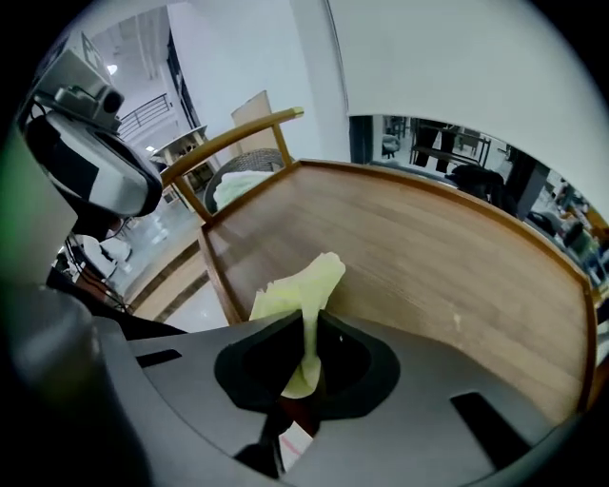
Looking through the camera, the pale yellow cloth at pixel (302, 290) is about 11.7 cm away.
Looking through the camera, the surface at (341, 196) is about 21.5 cm away.
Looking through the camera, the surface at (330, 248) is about 15.7 cm away.
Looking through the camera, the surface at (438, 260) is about 11.4 cm away.
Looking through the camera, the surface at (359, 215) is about 17.9 cm away.
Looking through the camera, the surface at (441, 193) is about 15.9 cm away.
